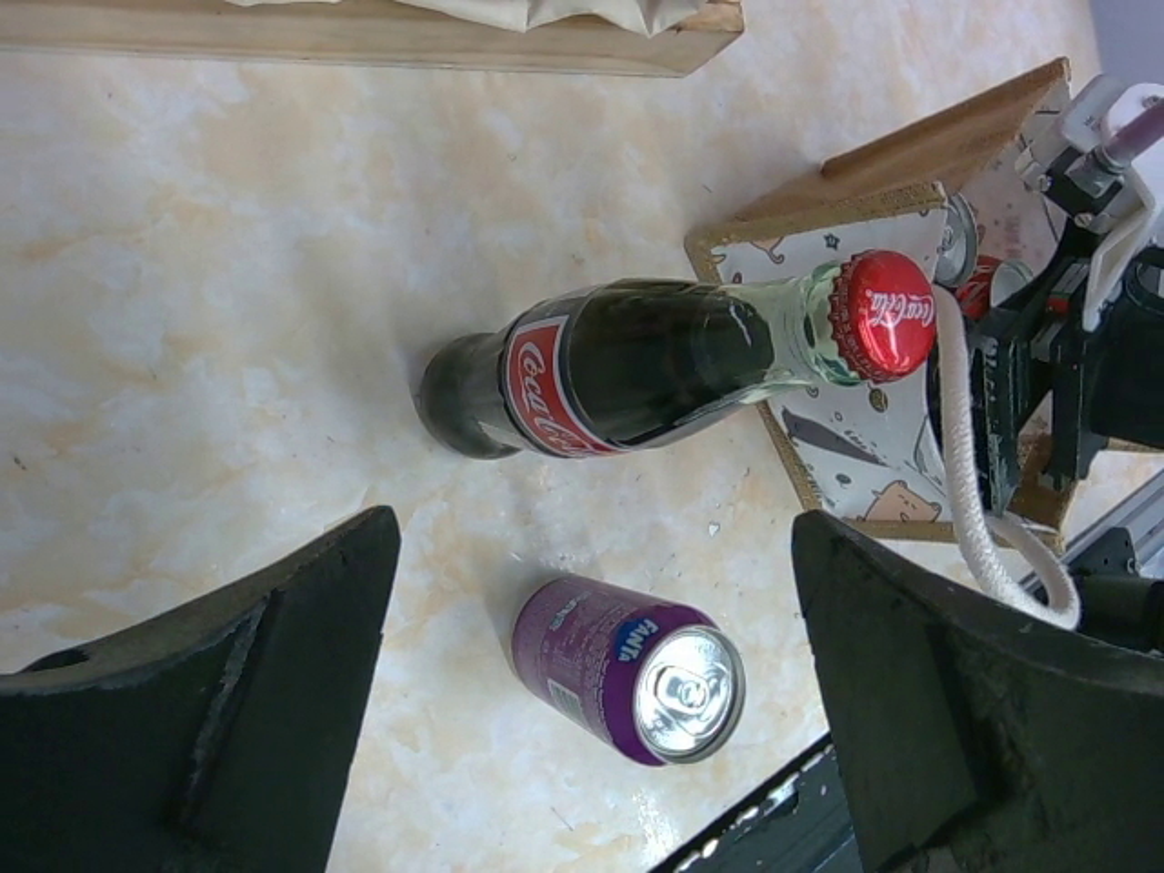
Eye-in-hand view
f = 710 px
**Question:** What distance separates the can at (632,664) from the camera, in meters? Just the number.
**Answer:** 0.270

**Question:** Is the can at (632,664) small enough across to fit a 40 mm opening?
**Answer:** no

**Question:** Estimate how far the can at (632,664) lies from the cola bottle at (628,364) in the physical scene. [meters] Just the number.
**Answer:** 0.127

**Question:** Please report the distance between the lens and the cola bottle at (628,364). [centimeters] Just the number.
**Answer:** 20.1

